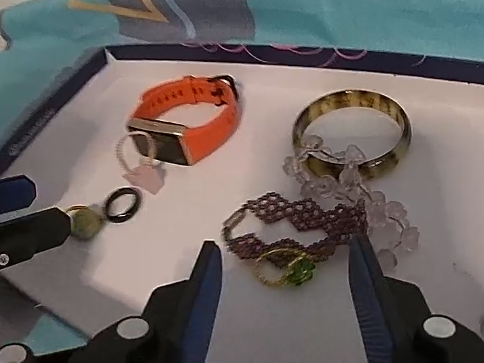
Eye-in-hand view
How wide is the orange-strapped watch at <181, 144> where the fingers would close on it, in m? Format: JSON -> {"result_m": 0.063}
From the camera, how far is the orange-strapped watch at <181, 144>, in m? Format: JSON -> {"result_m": 0.210}
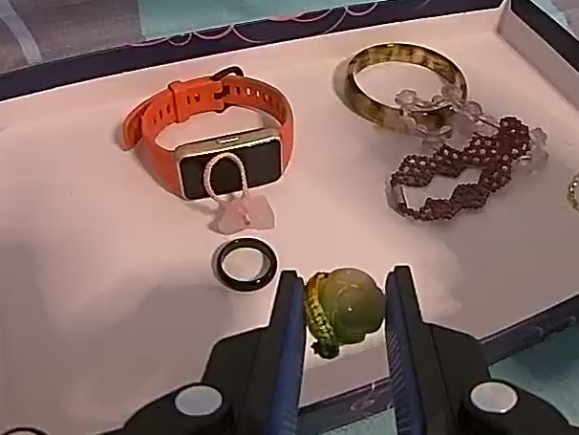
How wide is the orange watch at <264, 153> where the fingers would close on it, in m? Format: JSON -> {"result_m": 0.069}
From the camera, how far is the orange watch at <264, 153>, in m? Format: JSON -> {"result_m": 0.230}
